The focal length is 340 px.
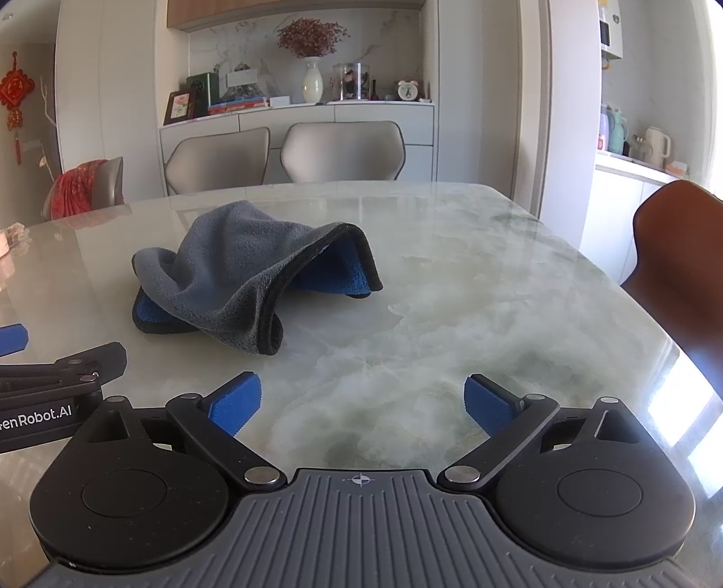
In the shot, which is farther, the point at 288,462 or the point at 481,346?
the point at 481,346

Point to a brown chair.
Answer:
(678, 253)

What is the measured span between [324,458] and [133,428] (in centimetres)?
10.3

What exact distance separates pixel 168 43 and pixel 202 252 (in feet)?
5.549

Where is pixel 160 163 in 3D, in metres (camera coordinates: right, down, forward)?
(-0.965, -0.649, 1.312)

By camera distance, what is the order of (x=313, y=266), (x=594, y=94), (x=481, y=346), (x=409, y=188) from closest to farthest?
(x=481, y=346)
(x=313, y=266)
(x=409, y=188)
(x=594, y=94)

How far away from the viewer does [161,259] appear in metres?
0.284

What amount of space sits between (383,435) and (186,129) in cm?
160.1

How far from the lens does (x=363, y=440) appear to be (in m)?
0.161

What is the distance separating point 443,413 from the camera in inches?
6.93

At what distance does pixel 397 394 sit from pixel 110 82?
1912mm

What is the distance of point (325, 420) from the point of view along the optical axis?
0.173 m

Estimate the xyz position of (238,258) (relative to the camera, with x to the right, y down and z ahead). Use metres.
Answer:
(-0.100, -0.033, 0.261)

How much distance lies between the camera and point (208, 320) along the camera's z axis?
0.209 m

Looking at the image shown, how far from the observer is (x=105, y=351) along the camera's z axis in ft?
0.437

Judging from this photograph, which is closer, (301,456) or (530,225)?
(301,456)

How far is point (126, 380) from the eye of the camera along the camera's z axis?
19.1cm

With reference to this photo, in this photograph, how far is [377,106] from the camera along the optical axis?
124.4 cm

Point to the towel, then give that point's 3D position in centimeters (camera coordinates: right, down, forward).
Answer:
(235,276), at (-9.8, -1.8, 25.0)
